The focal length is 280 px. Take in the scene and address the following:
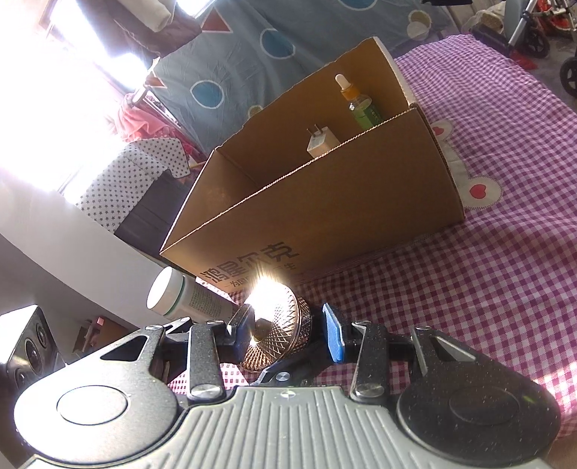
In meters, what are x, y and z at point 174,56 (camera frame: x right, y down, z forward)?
(-0.646, -1.015, 1.272)

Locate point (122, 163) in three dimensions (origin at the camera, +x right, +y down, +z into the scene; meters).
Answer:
(-0.723, -0.313, 1.047)

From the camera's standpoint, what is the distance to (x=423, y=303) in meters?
0.177

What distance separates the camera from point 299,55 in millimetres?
1233

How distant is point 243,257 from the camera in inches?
10.93

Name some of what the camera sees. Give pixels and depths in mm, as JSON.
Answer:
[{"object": "jar", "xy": [286, 332], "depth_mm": 121}, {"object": "open box", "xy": [328, 219], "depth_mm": 215}]

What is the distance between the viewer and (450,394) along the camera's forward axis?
49 millimetres

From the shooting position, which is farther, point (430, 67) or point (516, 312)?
point (430, 67)

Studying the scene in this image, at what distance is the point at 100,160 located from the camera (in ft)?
4.889

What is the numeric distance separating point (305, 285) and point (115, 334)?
0.921 meters

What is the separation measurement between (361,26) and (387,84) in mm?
1158

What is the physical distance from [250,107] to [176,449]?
5.461 ft

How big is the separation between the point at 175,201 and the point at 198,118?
66.9cm

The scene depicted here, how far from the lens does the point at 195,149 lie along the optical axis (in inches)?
67.54

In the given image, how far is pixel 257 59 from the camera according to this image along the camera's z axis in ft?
4.180

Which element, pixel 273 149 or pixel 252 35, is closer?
pixel 273 149

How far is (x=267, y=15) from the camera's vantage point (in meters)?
1.076
